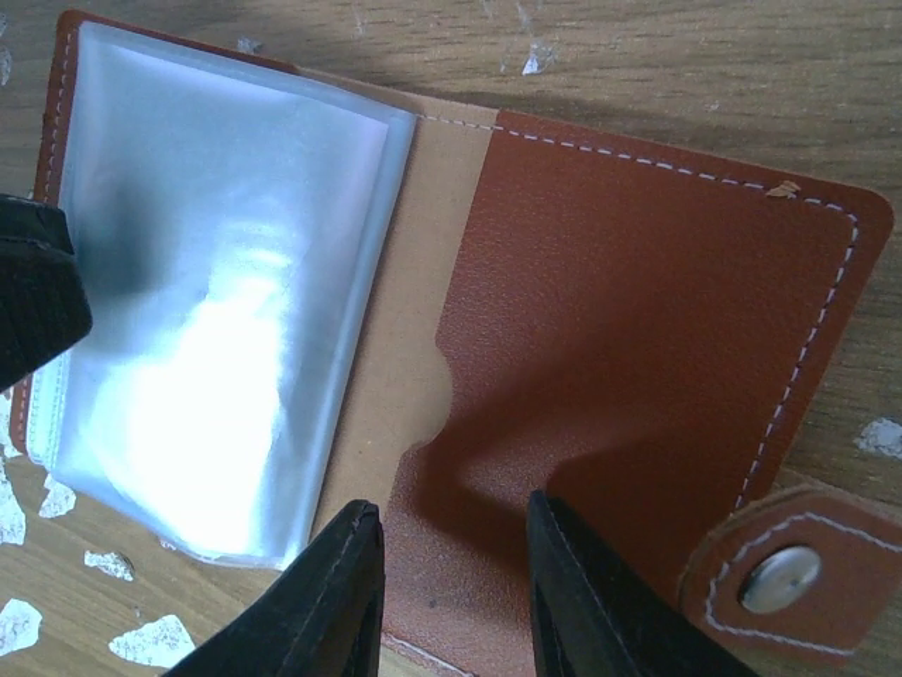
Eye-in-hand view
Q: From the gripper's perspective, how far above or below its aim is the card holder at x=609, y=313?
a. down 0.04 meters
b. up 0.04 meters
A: b
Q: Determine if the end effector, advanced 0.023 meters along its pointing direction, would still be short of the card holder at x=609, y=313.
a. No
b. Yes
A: a
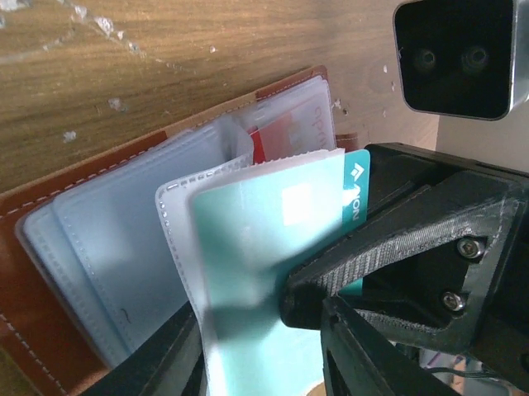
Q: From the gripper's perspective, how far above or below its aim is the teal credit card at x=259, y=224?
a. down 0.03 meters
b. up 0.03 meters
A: b
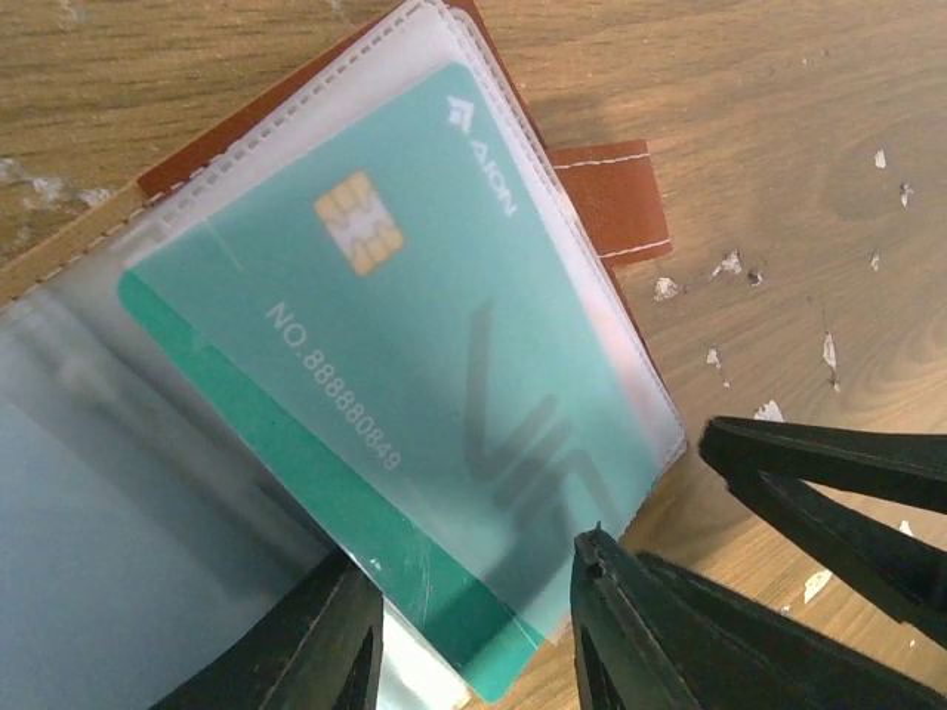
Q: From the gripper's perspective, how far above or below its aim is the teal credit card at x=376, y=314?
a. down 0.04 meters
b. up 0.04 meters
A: b
